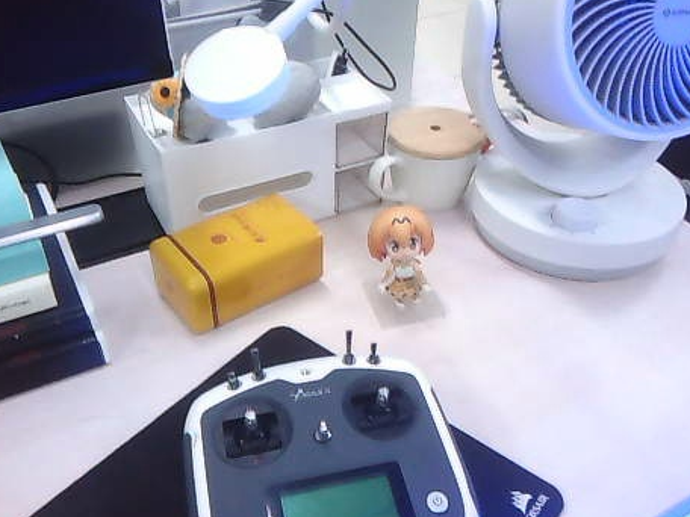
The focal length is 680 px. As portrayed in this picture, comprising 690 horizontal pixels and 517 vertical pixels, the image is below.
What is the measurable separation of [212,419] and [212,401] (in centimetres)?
1.5

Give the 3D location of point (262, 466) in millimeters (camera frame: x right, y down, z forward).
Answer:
(-52, 131, 428)

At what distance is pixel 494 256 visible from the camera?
2.260 feet

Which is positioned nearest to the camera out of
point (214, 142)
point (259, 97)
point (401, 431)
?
point (259, 97)

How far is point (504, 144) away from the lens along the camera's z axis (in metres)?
0.658

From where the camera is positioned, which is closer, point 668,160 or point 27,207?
point 27,207

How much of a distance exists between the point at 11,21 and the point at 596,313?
1.743 feet

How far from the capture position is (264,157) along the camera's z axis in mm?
648

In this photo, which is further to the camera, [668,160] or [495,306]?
[668,160]

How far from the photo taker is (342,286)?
649 mm

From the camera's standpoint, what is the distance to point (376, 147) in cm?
71.6

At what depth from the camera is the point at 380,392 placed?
463 mm

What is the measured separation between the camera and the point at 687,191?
2.010 meters

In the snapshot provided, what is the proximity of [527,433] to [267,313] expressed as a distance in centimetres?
24.4

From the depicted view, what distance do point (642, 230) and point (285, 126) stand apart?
34.3 cm

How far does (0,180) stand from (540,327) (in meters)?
0.490

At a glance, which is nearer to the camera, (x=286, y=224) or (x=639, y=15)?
(x=639, y=15)

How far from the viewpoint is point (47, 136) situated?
2.315 ft

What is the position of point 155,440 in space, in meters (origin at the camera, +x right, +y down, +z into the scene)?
(-0.140, 0.135, 0.503)

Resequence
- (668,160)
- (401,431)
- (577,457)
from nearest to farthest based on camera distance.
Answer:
1. (401,431)
2. (577,457)
3. (668,160)

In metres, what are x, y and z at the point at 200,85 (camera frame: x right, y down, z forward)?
(-0.087, -0.104, 0.414)

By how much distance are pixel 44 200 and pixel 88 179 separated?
103mm

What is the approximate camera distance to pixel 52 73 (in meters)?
0.527
